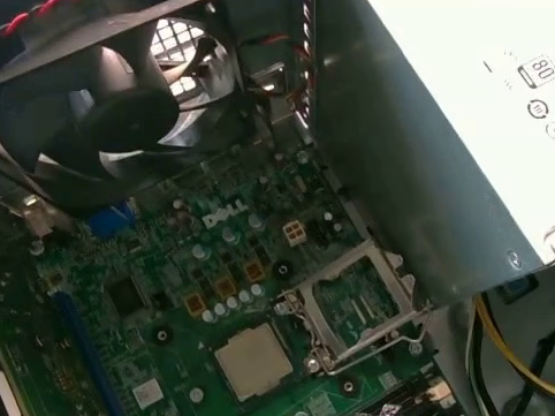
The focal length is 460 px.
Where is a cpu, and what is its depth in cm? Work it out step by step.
Location: (255, 360)
Endpoints: (239, 332), (268, 391)
Size in the image = √((268 − 239)² + (391 − 332)²) = 66 px
Real size ≈ 3.5 cm
Distance = focal length × real size / size in the image = 460 × 3.5 / 66 = 24.4 cm
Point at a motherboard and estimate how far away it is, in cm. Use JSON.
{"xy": [175, 352], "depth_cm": 24.9}
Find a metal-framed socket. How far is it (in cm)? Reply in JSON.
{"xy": [352, 299], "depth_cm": 26.4}
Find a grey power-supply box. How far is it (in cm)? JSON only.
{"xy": [498, 121], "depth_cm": 13.6}
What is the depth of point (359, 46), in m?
0.17
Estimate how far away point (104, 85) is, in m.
0.15
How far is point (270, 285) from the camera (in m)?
0.26
